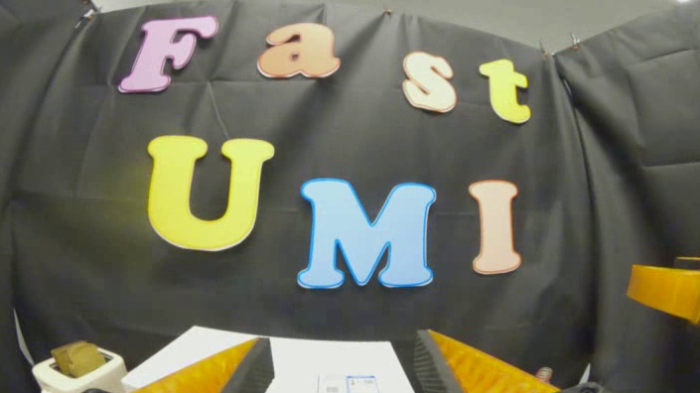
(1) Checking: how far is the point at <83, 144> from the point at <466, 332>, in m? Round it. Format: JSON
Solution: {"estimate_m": 1.30}
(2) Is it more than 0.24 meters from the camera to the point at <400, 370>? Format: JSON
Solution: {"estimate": true}
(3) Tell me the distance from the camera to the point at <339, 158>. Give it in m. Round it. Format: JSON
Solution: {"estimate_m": 0.86}
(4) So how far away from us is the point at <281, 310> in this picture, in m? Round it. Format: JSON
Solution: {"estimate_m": 0.75}
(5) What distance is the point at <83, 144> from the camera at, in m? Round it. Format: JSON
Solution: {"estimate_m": 0.69}
